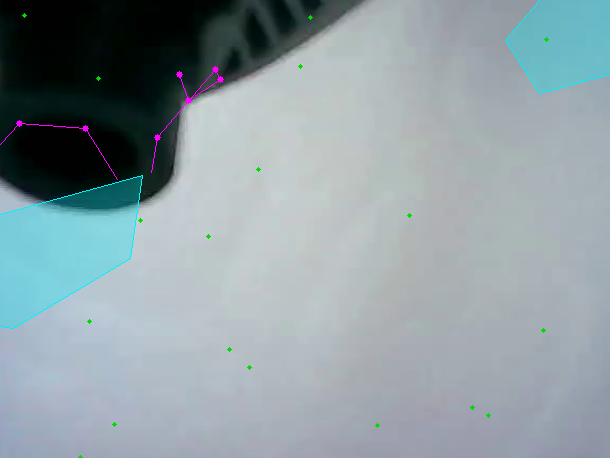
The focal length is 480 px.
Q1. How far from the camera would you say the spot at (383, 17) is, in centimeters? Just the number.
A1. 20.8

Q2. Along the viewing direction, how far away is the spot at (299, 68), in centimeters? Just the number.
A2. 21.3

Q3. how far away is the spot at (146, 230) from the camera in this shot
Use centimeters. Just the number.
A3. 23.2

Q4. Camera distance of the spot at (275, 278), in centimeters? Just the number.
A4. 23.6

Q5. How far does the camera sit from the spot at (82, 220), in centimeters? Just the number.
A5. 23.0

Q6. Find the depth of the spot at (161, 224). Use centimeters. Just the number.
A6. 23.1

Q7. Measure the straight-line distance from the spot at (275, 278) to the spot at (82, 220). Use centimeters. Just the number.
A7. 9.6

